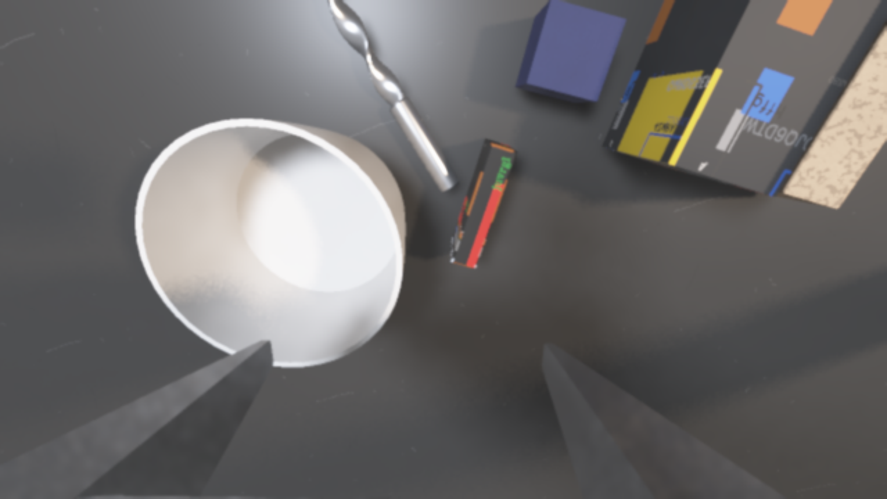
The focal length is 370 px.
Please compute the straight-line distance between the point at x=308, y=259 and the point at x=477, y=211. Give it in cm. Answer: 9.4
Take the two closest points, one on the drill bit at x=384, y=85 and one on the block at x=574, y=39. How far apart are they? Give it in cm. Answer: 4.2
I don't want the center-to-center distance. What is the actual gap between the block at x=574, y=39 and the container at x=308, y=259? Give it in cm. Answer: 6.6
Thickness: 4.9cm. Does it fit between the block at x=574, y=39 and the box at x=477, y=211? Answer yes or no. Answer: No.
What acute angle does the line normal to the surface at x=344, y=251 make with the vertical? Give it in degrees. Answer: 0
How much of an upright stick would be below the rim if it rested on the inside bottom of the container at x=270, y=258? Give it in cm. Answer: 5.3
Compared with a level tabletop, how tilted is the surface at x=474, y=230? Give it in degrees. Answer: 0
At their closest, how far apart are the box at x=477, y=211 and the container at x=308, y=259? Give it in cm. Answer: 2.2
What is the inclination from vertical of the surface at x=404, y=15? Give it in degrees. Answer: 90
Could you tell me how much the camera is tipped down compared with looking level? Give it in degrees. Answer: 69
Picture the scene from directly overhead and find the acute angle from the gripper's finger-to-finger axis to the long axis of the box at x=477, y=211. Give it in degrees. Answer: 74
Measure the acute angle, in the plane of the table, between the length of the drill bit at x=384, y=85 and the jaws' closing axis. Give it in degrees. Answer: 57
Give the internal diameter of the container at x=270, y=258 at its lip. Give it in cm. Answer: 9.2
